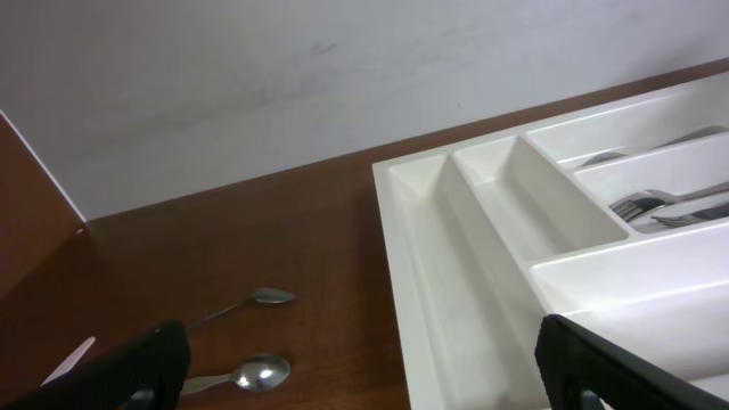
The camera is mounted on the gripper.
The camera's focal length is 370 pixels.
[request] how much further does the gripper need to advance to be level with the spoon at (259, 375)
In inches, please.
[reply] Looks like 5.0 inches.
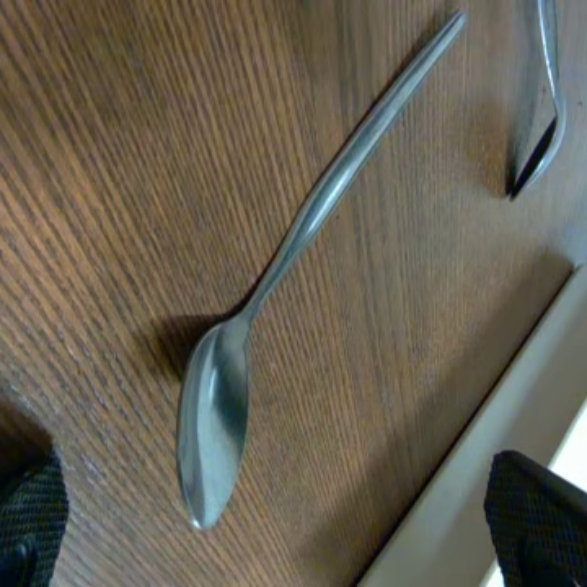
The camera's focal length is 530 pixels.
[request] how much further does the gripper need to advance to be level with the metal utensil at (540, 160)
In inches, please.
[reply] Looks like 4.9 inches.
